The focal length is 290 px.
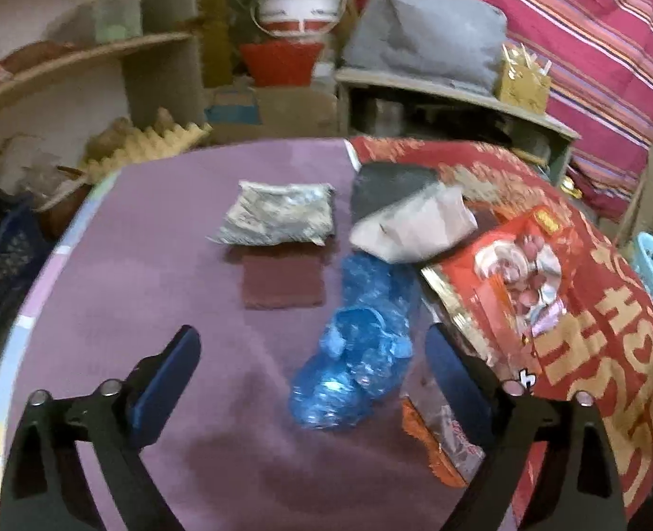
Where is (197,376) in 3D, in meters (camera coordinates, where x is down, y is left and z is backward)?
(0.068, 0.076, -0.155)

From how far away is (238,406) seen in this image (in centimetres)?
14.5

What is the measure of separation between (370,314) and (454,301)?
0.073 m

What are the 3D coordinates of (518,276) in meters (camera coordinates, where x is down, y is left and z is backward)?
(0.009, -0.118, -0.151)

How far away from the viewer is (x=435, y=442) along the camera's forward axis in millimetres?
111

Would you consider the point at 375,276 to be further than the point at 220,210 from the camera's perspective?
No

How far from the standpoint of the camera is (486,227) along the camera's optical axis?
200 millimetres

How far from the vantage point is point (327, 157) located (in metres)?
0.360

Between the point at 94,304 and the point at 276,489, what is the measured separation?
0.644 ft

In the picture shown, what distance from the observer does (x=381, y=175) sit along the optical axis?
24.5 cm

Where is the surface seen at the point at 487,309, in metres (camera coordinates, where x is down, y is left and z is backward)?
(0.029, -0.103, -0.166)

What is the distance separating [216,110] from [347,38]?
1.805 ft

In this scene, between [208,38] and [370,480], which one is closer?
[370,480]

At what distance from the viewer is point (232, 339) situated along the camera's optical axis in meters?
0.177

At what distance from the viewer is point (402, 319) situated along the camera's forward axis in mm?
137

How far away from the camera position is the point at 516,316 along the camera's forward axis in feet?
0.510

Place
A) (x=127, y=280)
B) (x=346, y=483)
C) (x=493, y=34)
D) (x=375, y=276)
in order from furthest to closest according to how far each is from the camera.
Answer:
(x=493, y=34), (x=127, y=280), (x=375, y=276), (x=346, y=483)

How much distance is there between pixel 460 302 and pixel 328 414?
10.9 cm

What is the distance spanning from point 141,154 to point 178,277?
1.613 feet

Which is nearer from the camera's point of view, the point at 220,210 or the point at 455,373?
the point at 455,373

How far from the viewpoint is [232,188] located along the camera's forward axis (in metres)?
0.306

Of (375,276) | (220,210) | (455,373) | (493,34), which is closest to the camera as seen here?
(455,373)

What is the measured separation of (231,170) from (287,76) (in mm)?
476
